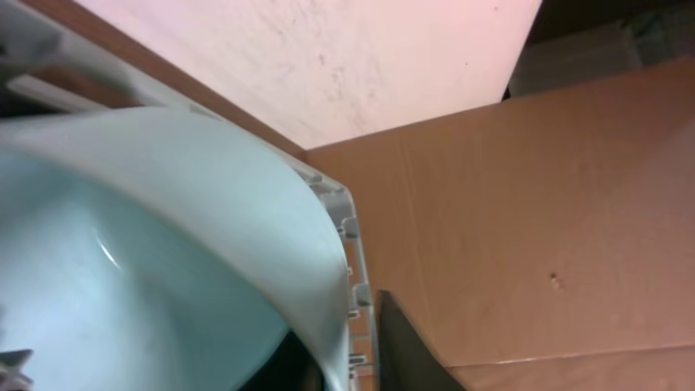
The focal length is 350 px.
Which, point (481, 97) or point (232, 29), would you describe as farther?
point (481, 97)

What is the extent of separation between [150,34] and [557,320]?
616mm

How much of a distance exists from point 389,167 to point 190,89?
0.350 m

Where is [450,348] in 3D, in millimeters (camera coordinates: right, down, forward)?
(166, 243, 551)

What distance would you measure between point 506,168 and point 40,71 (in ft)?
1.853

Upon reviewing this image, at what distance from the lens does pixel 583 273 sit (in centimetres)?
51.2

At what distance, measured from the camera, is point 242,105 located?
1.440ft

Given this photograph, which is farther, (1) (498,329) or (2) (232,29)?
(1) (498,329)

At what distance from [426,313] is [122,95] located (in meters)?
0.528

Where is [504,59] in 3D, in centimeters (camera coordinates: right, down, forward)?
(20.0, -16.8, 43.7)

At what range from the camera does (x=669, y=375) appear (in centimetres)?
47.5

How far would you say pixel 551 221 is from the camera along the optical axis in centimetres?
53.1

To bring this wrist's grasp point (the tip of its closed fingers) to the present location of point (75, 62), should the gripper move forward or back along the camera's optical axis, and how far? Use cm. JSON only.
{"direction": "forward", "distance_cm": 3.6}

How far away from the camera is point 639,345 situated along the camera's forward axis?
0.486 metres

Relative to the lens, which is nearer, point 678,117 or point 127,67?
point 127,67

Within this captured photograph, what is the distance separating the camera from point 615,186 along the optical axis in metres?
0.513

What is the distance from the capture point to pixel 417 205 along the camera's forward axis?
1.928 ft

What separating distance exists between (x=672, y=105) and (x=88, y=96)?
2.267ft

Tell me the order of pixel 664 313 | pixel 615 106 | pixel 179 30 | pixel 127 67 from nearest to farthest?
pixel 127 67 → pixel 179 30 → pixel 664 313 → pixel 615 106

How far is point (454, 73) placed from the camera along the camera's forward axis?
0.454m

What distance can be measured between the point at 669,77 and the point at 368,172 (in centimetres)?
46.5

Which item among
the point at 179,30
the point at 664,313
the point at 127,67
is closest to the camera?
the point at 127,67

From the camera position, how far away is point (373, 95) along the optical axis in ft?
1.549

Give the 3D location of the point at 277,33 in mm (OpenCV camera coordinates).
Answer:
(-60, -145, 318)

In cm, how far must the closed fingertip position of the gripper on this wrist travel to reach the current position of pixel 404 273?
50.6

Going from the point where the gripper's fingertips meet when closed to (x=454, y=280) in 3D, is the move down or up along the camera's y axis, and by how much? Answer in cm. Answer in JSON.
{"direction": "down", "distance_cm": 10.4}

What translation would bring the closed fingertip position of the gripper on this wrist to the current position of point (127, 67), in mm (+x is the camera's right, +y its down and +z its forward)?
(-96, -91, 61)
